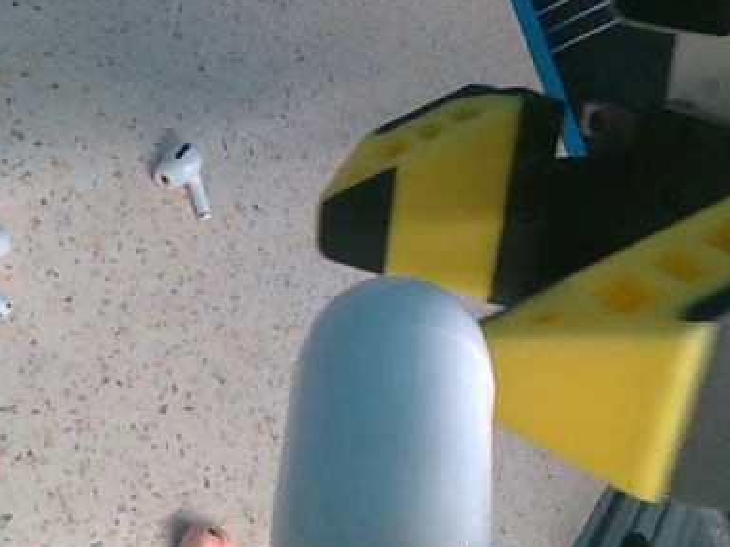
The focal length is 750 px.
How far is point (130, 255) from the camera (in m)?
0.292
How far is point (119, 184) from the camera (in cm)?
29.5
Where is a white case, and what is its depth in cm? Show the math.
Position in the image: (381, 500)
Edges: (272, 527), (490, 527)
Size in pixels = 490 − 272 = 218 px
True size ≈ 2.0 cm
Depth = focal length × true size ÷ size in pixels = 750 × 2.0 ÷ 218 = 6.9 cm
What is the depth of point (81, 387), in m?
0.265
